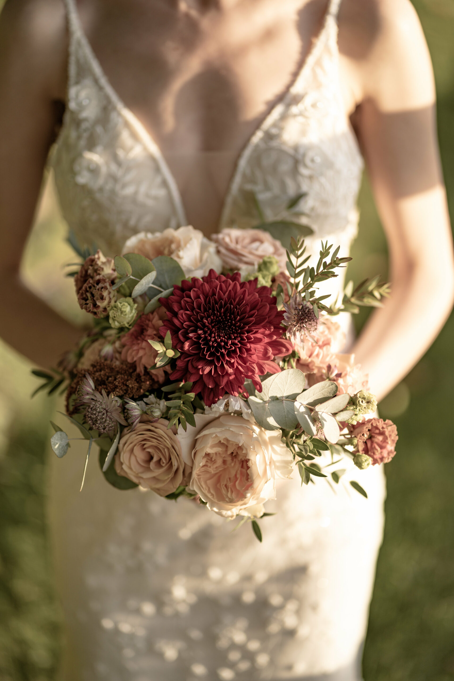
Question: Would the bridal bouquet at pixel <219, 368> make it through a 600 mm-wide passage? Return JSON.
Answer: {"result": true}

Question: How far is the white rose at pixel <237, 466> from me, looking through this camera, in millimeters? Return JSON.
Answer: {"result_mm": 726}

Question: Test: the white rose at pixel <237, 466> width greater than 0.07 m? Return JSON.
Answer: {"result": true}

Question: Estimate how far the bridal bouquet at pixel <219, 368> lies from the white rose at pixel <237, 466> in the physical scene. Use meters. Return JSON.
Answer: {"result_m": 0.091}

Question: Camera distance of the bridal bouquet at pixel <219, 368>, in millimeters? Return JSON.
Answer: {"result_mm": 698}

